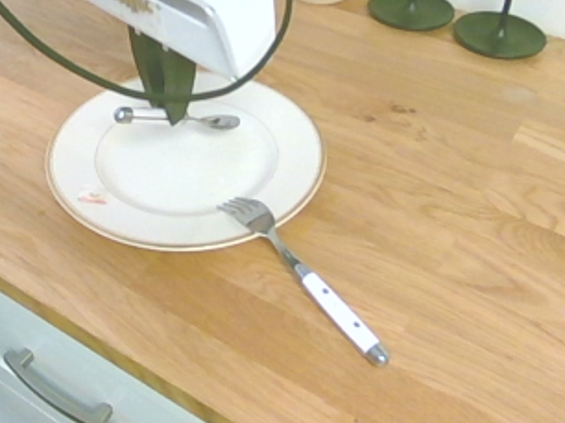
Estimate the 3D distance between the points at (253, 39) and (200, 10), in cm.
4.0
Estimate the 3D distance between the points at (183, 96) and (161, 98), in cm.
2.2
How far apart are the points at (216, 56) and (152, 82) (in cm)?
11.2
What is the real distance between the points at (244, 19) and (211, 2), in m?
0.025
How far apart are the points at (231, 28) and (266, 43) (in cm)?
3.9
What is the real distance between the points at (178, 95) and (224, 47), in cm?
11.6
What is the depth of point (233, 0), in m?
0.448
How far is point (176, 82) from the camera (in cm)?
56.5
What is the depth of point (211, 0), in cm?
44.6
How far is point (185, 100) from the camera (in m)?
0.596
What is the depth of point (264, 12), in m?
0.469
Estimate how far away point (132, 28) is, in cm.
56.1
